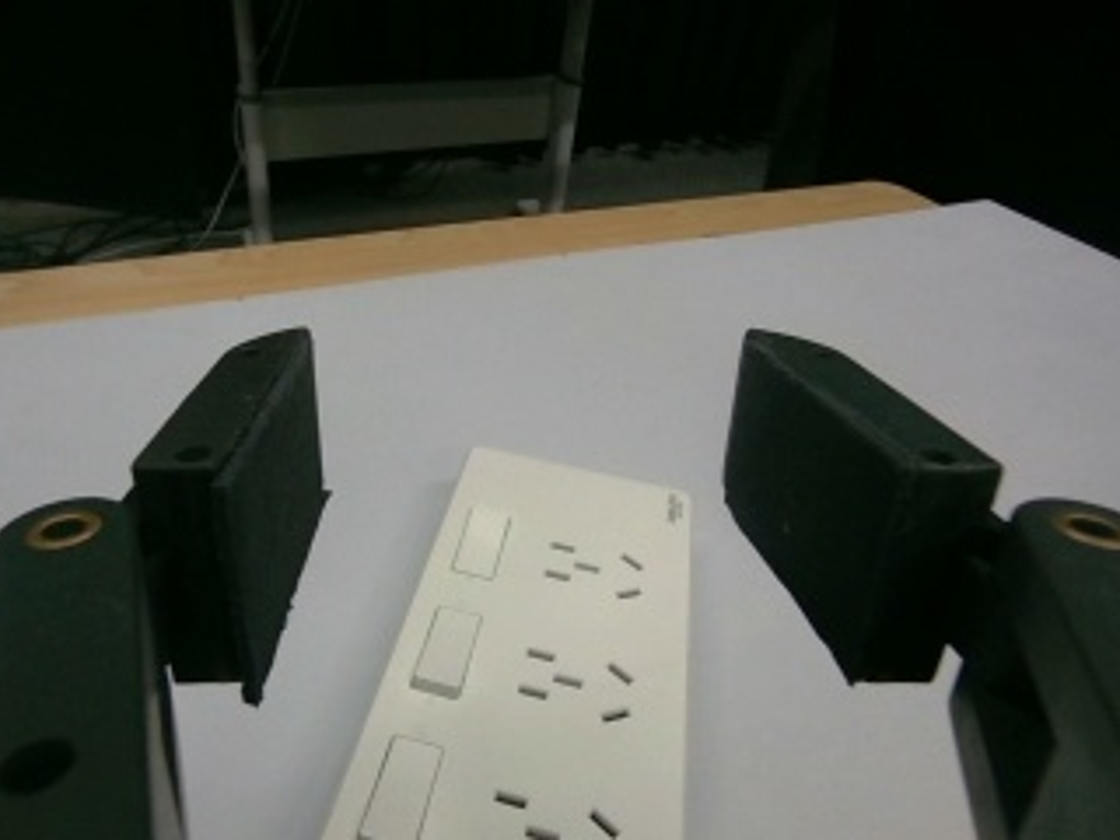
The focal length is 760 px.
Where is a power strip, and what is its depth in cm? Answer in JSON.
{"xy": [519, 743], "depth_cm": 20.3}
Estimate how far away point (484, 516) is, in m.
0.269
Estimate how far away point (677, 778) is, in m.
0.199
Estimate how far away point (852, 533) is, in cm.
8.3
